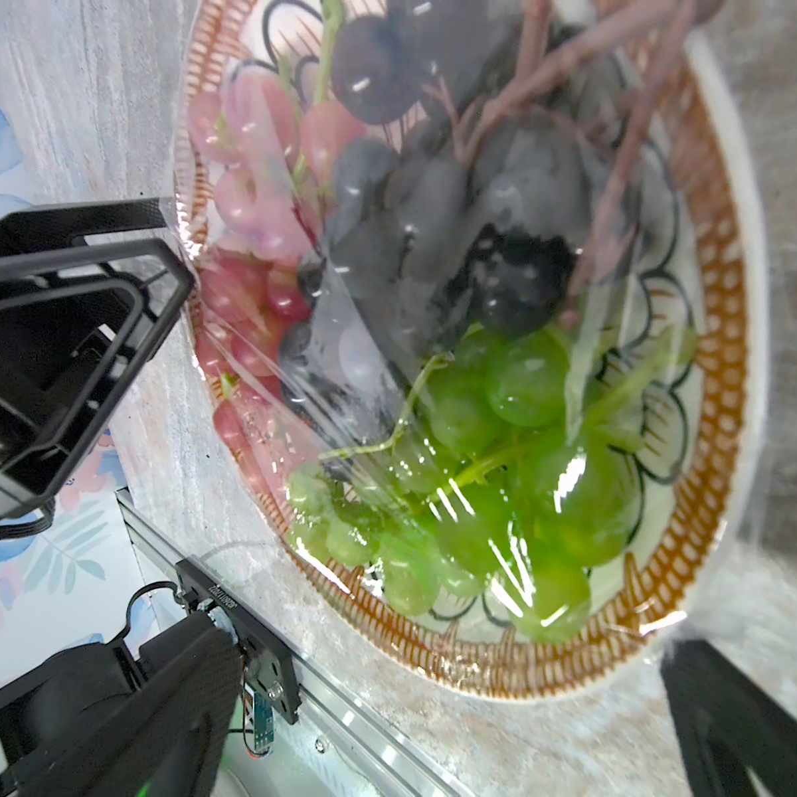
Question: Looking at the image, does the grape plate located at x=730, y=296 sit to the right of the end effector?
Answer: Yes.

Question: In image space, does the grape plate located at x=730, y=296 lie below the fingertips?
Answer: No.

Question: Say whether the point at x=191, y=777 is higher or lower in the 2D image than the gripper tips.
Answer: Lower.

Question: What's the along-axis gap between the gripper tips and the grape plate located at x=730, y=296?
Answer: 0.4 inches.

